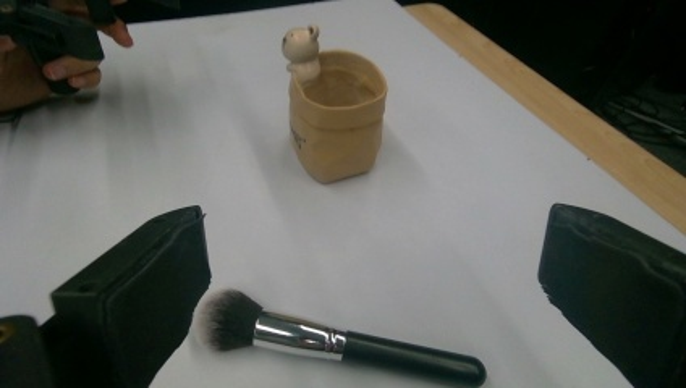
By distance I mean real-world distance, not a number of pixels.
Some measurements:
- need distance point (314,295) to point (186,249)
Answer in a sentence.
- From point (314,295) to point (186,249) it is 16.1 centimeters.
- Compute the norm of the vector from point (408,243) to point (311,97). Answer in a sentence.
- Taking depth into account, point (408,243) and point (311,97) are 13.7 centimeters apart.
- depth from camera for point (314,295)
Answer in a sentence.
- In camera coordinates, point (314,295) has a depth of 22.9 centimeters.
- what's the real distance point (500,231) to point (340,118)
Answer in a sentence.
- Taking depth into account, point (500,231) and point (340,118) are 15.0 centimeters apart.
